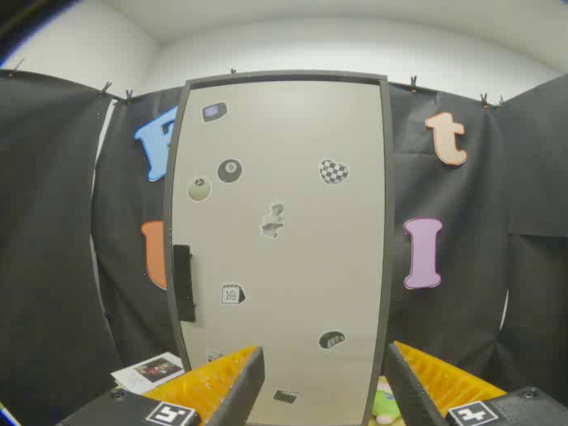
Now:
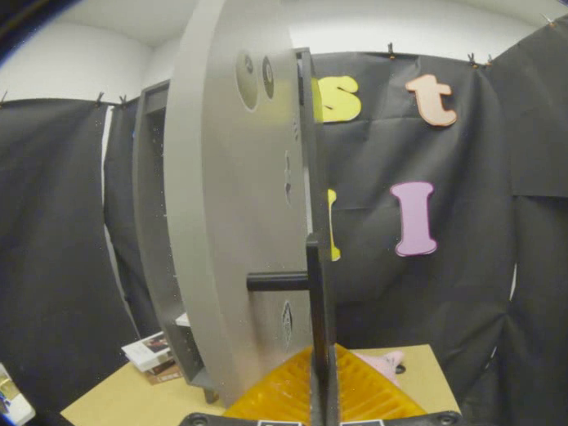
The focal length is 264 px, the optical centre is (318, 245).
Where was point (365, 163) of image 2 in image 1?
hidden
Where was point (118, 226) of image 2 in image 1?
[104, 235]
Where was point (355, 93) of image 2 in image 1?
hidden
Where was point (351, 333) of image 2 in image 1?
hidden
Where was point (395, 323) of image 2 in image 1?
hidden
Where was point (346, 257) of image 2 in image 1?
hidden
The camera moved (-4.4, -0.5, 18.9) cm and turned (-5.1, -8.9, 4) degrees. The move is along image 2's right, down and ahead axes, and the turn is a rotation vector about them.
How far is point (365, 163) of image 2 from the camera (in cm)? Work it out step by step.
In image 1: hidden, so can't triangulate
Estimated depth: about 91.7 cm
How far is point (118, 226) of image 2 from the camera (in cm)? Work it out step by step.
In image 1: (104, 235)
Lens distortion: too large to triangulate
Estimated depth: about 91.8 cm
